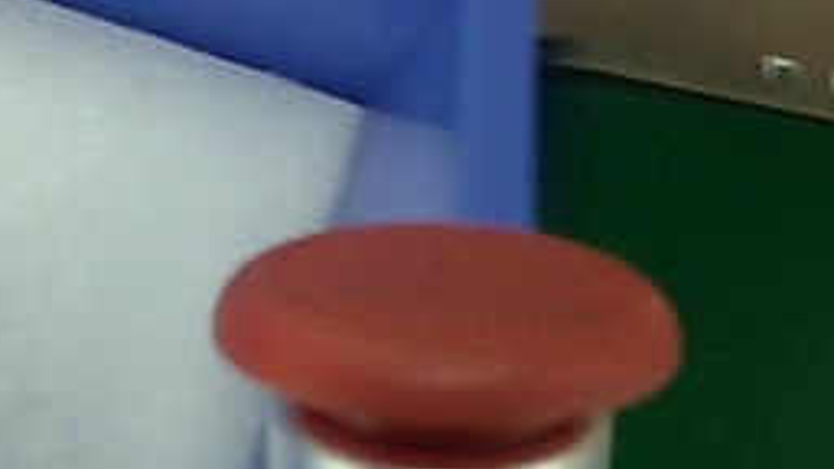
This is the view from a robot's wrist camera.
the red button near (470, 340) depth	12 cm
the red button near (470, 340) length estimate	4 cm
